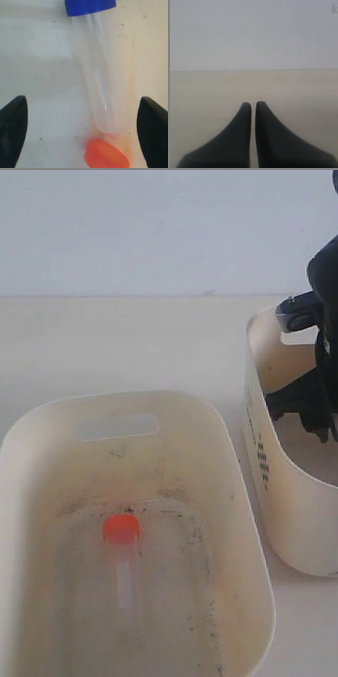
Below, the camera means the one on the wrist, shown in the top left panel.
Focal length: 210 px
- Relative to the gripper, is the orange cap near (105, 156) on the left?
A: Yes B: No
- B
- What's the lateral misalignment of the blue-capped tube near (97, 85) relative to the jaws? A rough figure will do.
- right: 10 mm
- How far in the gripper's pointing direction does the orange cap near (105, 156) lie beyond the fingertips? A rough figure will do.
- 21 mm
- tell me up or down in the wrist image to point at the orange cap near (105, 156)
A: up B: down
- B
